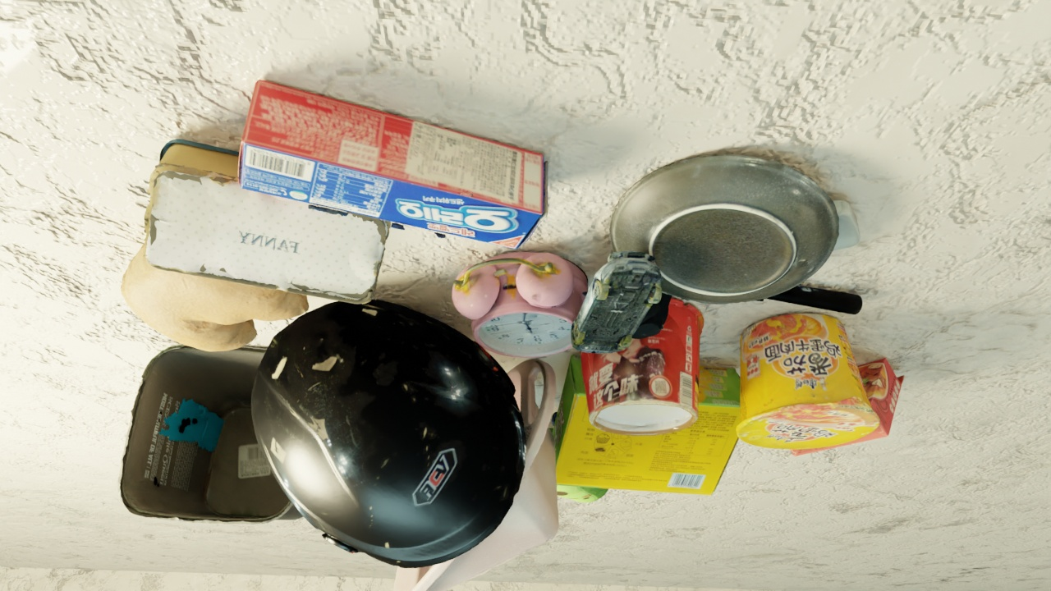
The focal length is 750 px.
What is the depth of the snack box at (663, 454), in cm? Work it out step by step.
Endpoints: (555, 423), (737, 422)
Actual size ≈ 21.9 cm
Size in the image = √((737 − 555)² + (423 − 422)²) = 182 px
Distance = focal length × actual size ÷ size in the image = 750 × 21.9 ÷ 182 = 90.2 cm
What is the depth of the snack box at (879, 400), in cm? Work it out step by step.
Endpoints: (884, 358), (810, 453)
Actual size ≈ 13.9 cm
Size in the image = √((884 − 810)² + (453 − 358)²) = 120 px
Distance = focal length × actual size ÷ size in the image = 750 × 13.9 ÷ 120 = 86.9 cm
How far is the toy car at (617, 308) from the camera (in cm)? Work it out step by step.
Endpoints: (649, 255), (582, 352)
Actual size ≈ 10.1 cm
Size in the image = √((649 − 582)² + (352 − 255)²) = 118 px
Distance = focal length × actual size ÷ size in the image = 750 × 10.1 ÷ 118 = 64.2 cm
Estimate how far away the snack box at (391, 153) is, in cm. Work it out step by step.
Endpoints: (242, 134), (545, 208)
Actual size ≈ 21.9 cm
Size in the image = √((545 − 242)² + (208 − 134)²) = 312 px
Distance = focal length × actual size ÷ size in the image = 750 × 21.9 ÷ 312 = 52.6 cm
